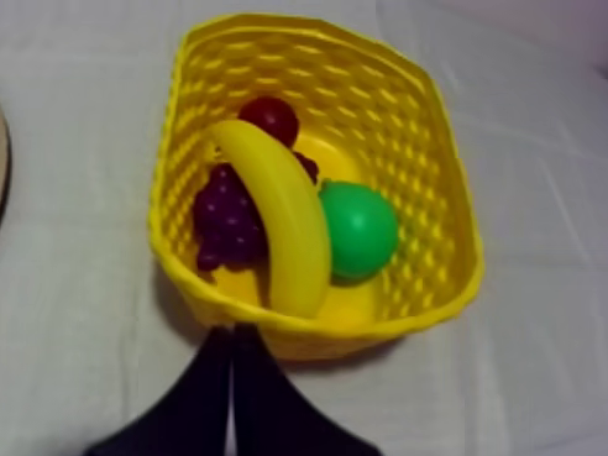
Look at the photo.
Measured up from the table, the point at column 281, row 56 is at 7 cm.
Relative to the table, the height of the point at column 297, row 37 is 9 cm.
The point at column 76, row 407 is 0 cm above the table.
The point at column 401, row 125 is 5 cm above the table.
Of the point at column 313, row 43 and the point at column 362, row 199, the point at column 313, row 43 is higher.
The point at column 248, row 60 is 6 cm above the table.
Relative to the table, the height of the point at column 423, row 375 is 0 cm.
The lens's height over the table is 29 cm.
